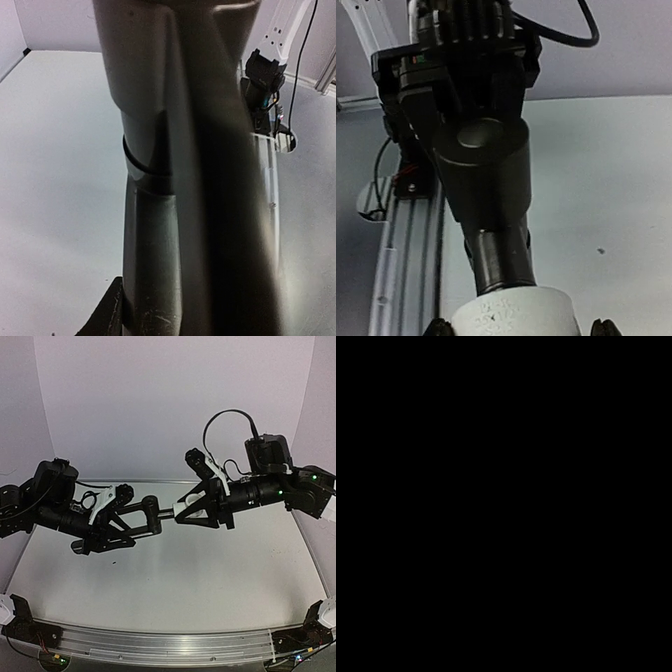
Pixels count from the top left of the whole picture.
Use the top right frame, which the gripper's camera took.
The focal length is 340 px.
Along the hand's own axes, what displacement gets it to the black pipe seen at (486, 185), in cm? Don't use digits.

Left by two centimetres / up by four centimetres / forward by two centimetres.

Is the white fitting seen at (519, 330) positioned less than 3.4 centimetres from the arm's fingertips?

Yes.

